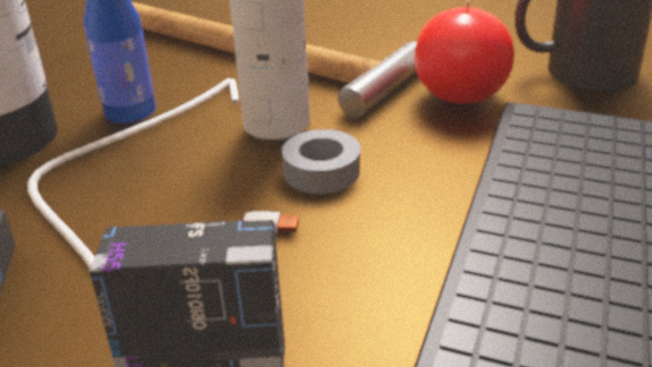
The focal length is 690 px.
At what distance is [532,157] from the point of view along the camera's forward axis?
0.472 m

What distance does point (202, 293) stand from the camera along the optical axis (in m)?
0.305

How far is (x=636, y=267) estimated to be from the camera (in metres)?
0.377

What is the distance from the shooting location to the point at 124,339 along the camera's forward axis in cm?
31.9

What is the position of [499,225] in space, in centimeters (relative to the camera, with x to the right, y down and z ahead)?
(10.4, 2.5, 41.2)

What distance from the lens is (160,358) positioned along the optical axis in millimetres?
326

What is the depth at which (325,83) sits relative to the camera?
0.618 meters

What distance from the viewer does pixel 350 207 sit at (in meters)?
0.461

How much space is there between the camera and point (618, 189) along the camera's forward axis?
0.437 metres

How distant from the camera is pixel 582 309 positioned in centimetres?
35.2

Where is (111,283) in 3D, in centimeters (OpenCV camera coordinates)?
(-9.0, 4.2, 30.0)
